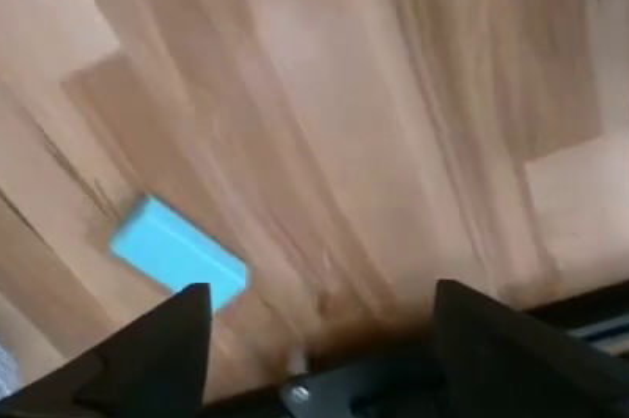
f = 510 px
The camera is 7.9 in above the table.
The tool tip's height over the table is 4.7 in.
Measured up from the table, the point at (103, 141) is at 0.0 in.
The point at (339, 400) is 1.0 in above the table.
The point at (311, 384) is 0.9 in above the table.
